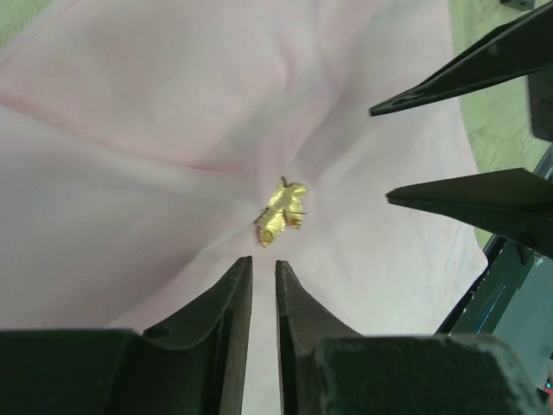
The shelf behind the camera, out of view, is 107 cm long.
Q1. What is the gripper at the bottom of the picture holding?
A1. Nothing that can be seen

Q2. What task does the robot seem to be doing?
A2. Possibly handling or picking up cloth

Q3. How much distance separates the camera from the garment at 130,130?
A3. approximately 15.6 cm

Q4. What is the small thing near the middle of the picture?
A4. A shiny gold-coloured piece

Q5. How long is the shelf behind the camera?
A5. 107 cm

